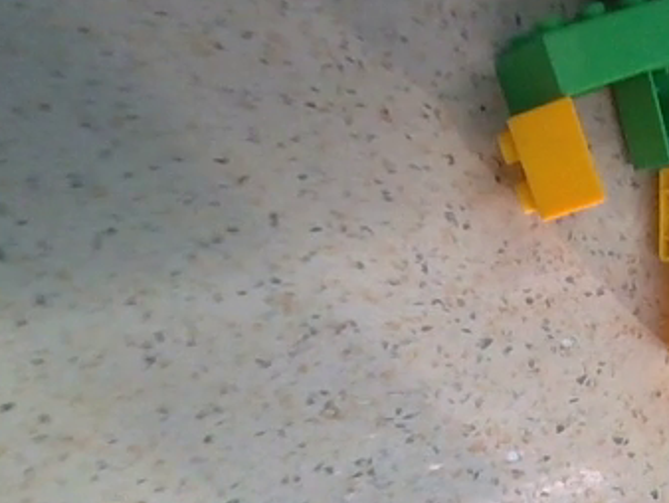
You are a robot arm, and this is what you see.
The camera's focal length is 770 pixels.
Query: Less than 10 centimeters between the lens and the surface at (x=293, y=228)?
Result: no
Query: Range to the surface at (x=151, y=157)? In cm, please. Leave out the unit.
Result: 22.1
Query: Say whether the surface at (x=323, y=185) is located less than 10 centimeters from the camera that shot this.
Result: no
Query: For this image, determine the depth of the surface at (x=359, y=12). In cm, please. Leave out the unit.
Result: 23.6
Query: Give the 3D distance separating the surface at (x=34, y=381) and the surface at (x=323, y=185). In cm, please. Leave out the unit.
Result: 9.6
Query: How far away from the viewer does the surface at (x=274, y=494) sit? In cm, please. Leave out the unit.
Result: 22.5
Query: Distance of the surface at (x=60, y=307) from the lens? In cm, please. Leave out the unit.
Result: 21.4
